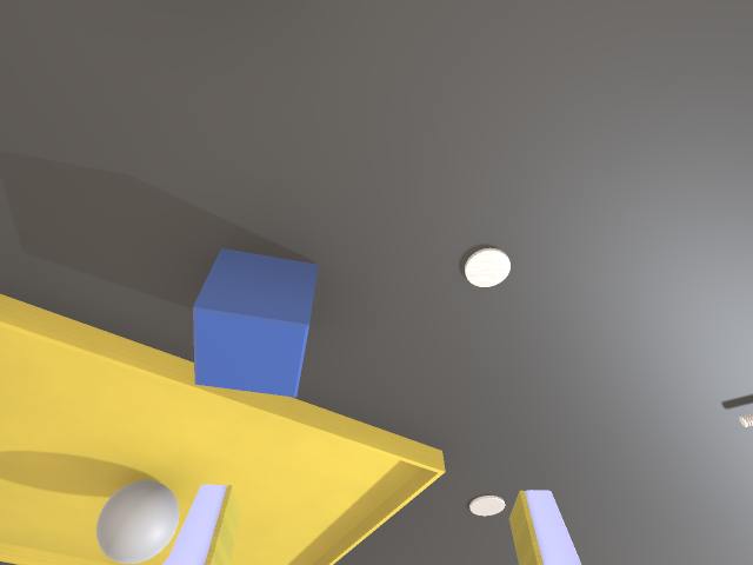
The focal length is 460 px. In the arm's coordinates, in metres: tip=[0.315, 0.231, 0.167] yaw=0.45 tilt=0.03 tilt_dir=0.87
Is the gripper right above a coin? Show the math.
Coin: pixel (487, 267)
Spot straight below the gripper: (372, 283)
Error right in the image ≈ 0.048 m
Error up in the image ≈ 0.010 m
Image right, in the arm's axes = (cos(yaw), sin(yaw)) = (cos(0.45), sin(0.45)) = (0.900, 0.435)
Image up, in the arm's axes = (-sin(yaw), cos(yaw)) = (-0.435, 0.900)
Move = error right × image right + error up × image up = 0.048 × (0.900, 0.435) + 0.010 × (-0.435, 0.900) = (0.039, 0.030) m
Target = tip + move = (0.315, 0.231) + (0.039, 0.030) = (0.354, 0.261) m
Distance to move = √(0.039² + 0.030²) = 0.049 m
Lined up (within 0.02 m)? 0.049 ≥ 0.02, so no
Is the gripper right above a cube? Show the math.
Cube: pixel (253, 323)
Spot straight below the gripper: (372, 283)
Error right in the image ≈ -0.042 m
Error up in the image ≈ 0.012 m, after correcting for the viewing angle (in raw pixels, the point is below the landing spot)
Image right, in the arm's axes = (cos(yaw), sin(yaw)) = (cos(0.45), sin(0.45)) = (0.900, 0.435)
Image up, in the arm's axes = (-sin(yaw), cos(yaw)) = (-0.435, 0.900)
Move = error right × image right + error up × image up = -0.042 × (0.900, 0.435) + 0.012 × (-0.435, 0.900) = (-0.043, -0.007) m
Target = tip + move = (0.315, 0.231) + (-0.043, -0.007) = (0.272, 0.224) m
Distance to move = √((-0.043)² + (-0.007)²) = 0.044 m
Lined up (within 0.02 m)? 0.044 ≥ 0.02, so no
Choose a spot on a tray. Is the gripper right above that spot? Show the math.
Tray: pixel (179, 445)
Spot straight below the gripper: (372, 283)
Error right in the image ≈ -0.108 m
Error up in the image ≈ -0.112 m
Image right, in the arm's axes = (cos(yaw), sin(yaw)) = (cos(0.45), sin(0.45)) = (0.900, 0.435)
Image up, in the arm's axes = (-sin(yaw), cos(yaw)) = (-0.435, 0.900)
Move = error right × image right + error up × image up = -0.108 × (0.900, 0.435) + (-0.112) × (-0.435, 0.900) = (-0.048, -0.148) m
Target = tip + move = (0.315, 0.231) + (-0.048, -0.148) = (0.267, 0.083) m
Distance to move = √((-0.048)² + (-0.148)²) = 0.156 m
Lined up (within 0.02 m)? 0.156 ≥ 0.02, so no
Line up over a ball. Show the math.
Ball: pixel (138, 522)
Spot straight below the gripper: (372, 283)
Error right in the image ≈ -0.127 m
Error up in the image ≈ -0.135 m
Image right, in the arm's axes = (cos(yaw), sin(yaw)) = (cos(0.45), sin(0.45)) = (0.900, 0.435)
Image up, in the arm's axes = (-sin(yaw), cos(yaw)) = (-0.435, 0.900)
Move = error right × image right + error up × image up = -0.127 × (0.900, 0.435) + (-0.135) × (-0.435, 0.900) = (-0.056, -0.177) m
Target = tip + move = (0.315, 0.231) + (-0.056, -0.177) = (0.259, 0.054) m
Distance to move = √((-0.056)² + (-0.177)²) = 0.186 m
Lined up before the move (within 0.02 m)? 0.186 ≥ 0.02, so no
